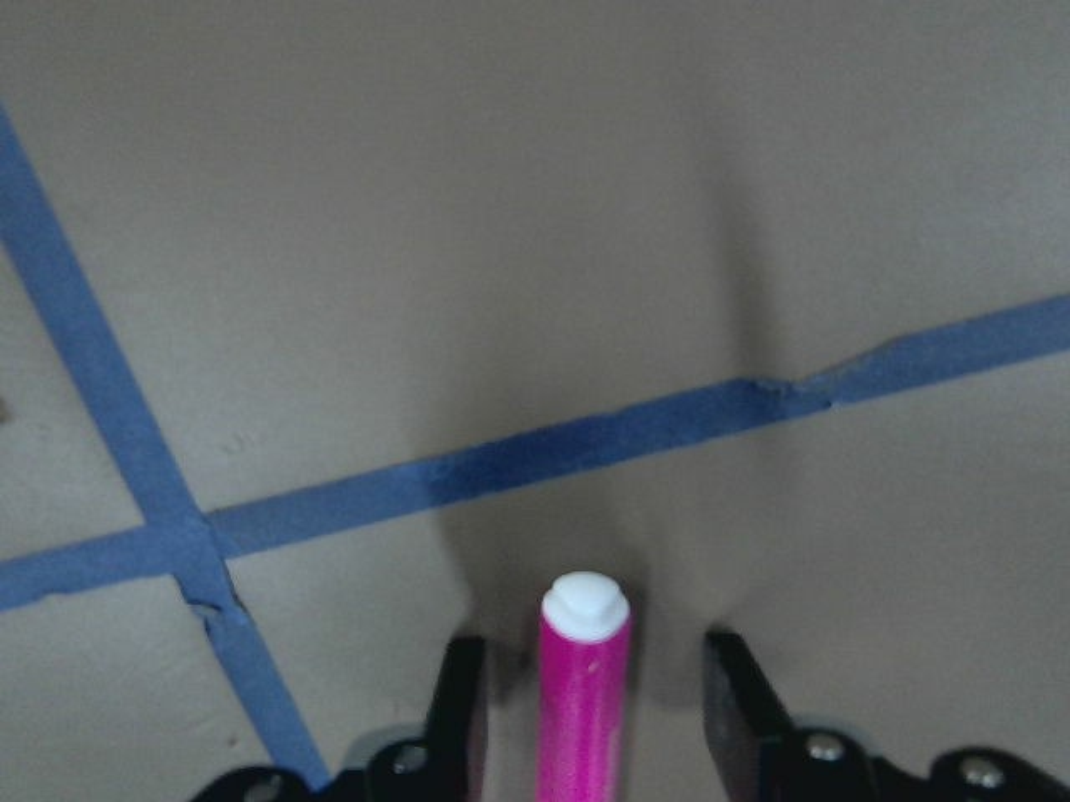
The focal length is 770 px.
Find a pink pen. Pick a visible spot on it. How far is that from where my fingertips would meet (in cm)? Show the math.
Where the fingertips would meet: pixel (597, 686), depth ≈ 16.0 cm
Pink pen: pixel (585, 630), depth ≈ 13.4 cm
Ahead = object depth − fingertip depth = 13.4 − 16.0 = -2.6 cm
Right of the fingertips ≈ -0.4 cm
Down from the fingertips ≈ -1.9 cm
Distance = √(ahead² + right² + down²) = √((-2.6)² + (-0.4)² + (-1.9)²) = 3.2 cm
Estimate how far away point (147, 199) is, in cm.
11.5
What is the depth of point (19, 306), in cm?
12.1
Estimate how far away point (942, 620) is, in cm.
14.7
